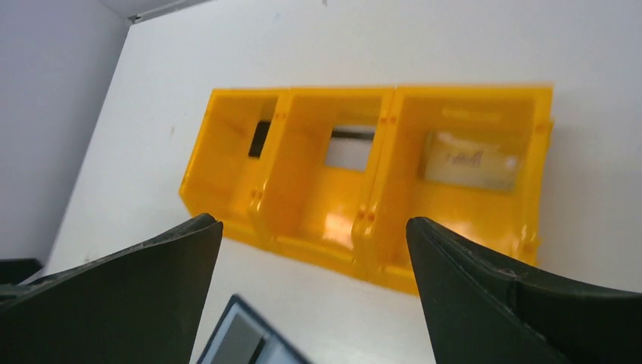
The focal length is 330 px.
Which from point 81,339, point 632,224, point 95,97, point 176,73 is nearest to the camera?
point 81,339

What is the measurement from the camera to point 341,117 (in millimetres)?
366

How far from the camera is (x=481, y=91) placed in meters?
0.248

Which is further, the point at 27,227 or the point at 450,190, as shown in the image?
the point at 27,227

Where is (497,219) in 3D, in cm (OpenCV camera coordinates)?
(16.2, 3.5, 29.4)

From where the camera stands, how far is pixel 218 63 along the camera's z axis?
1.839 ft

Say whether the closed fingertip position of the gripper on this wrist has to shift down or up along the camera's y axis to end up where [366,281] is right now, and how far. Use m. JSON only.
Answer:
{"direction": "down", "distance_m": 0.080}

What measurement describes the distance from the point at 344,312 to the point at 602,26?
368 mm

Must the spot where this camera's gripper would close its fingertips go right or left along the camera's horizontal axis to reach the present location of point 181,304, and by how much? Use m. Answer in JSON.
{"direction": "left", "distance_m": 0.042}

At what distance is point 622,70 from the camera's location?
11.12 inches

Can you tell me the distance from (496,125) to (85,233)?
0.697 meters

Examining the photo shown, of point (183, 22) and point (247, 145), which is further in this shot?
point (183, 22)

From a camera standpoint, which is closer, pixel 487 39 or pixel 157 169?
pixel 487 39

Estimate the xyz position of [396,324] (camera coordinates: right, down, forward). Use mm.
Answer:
(75, 138, 314)

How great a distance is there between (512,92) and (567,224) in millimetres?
126

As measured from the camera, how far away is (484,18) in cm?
35.4

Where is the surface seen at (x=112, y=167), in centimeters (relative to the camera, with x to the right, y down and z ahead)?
(-40.2, -2.5, 63.2)

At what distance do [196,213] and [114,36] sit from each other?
603mm

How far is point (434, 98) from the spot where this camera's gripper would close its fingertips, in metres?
0.178

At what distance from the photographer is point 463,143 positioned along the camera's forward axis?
323 millimetres

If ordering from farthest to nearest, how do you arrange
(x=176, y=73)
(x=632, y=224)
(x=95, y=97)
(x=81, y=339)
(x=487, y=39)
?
(x=95, y=97) > (x=176, y=73) > (x=487, y=39) > (x=632, y=224) > (x=81, y=339)

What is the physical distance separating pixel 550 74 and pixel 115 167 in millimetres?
695

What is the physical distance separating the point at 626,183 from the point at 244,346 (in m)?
0.403

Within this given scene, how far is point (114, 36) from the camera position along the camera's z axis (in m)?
0.753

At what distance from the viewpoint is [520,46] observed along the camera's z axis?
0.329 m

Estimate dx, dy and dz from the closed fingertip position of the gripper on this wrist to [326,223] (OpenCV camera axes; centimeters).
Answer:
(1.2, 3.1, 22.6)

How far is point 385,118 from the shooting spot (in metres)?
0.292
